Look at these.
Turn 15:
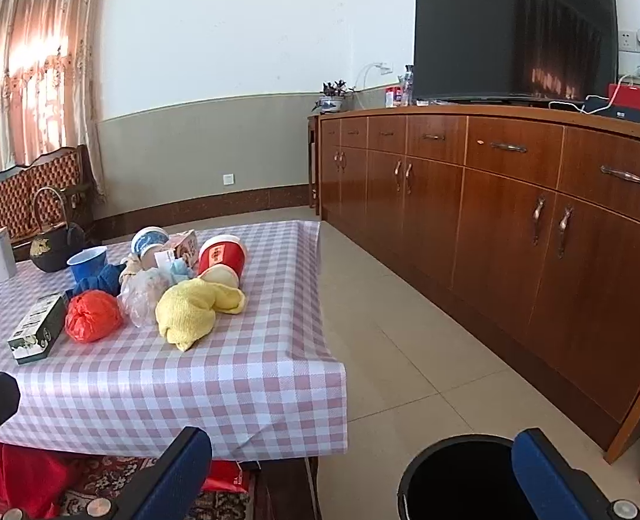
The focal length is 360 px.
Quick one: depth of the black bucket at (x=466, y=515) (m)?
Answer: Approximately 0.50 meters.
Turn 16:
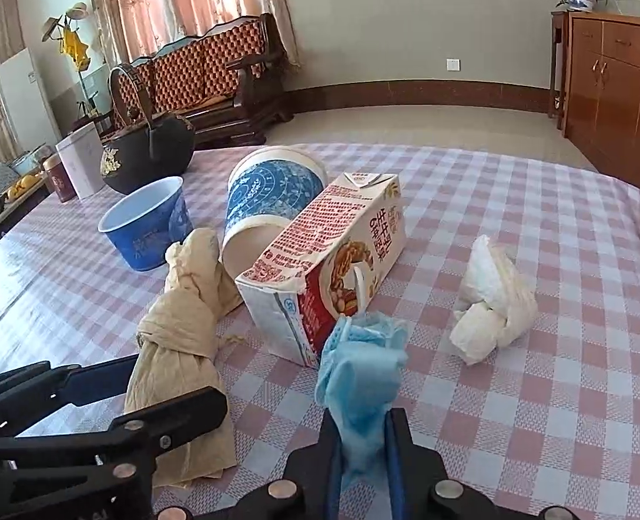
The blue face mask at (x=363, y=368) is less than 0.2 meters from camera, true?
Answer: yes
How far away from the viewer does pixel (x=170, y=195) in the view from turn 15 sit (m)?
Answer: The depth is 2.75 meters.
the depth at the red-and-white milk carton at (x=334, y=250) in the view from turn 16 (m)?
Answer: 0.16 meters or so.
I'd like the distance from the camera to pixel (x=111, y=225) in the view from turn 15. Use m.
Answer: It's about 2.66 meters away.
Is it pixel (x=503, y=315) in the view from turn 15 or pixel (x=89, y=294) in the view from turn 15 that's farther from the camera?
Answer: That would be pixel (x=503, y=315) in the view from turn 15.
